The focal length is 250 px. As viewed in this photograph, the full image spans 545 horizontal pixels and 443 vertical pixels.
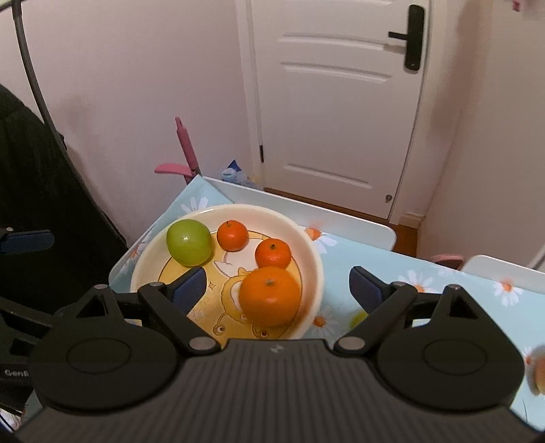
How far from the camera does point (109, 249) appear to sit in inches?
19.51

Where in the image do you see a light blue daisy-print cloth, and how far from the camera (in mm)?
(426,272), 257 mm

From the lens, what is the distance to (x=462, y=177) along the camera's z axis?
0.721 m

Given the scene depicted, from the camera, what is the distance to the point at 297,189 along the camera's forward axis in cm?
148.8

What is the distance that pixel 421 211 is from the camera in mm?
1193

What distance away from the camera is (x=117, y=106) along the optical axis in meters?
0.588

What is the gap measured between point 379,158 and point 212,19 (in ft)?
3.182

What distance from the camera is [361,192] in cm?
129.4

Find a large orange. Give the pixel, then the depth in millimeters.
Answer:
(269, 295), 206 millimeters

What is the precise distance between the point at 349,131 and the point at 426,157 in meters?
0.381

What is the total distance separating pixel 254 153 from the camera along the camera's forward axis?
1.417 m

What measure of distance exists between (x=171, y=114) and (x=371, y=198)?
3.435 feet

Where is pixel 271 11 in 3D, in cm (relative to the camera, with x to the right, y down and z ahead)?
(-2.2, -85.8, 84.9)

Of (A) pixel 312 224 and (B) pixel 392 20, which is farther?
(B) pixel 392 20

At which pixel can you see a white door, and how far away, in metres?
(333, 102), 1.037 metres

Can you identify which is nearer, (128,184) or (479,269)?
(479,269)

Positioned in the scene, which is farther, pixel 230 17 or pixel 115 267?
pixel 230 17

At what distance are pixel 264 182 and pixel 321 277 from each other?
1.351 m

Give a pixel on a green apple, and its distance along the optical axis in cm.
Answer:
(189, 241), 25.3 cm

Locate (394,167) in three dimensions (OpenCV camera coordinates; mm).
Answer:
(566, -206, 1107)

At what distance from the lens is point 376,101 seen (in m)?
0.942

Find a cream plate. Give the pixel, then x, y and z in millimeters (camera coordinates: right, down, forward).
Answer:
(315, 272), at (38, 60, 240)
